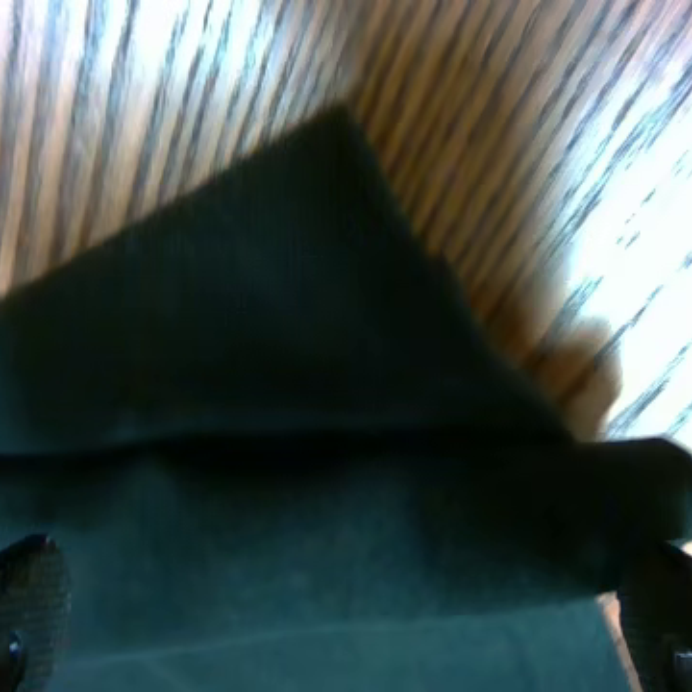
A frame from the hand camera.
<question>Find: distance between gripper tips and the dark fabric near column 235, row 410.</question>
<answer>0.03 metres.</answer>
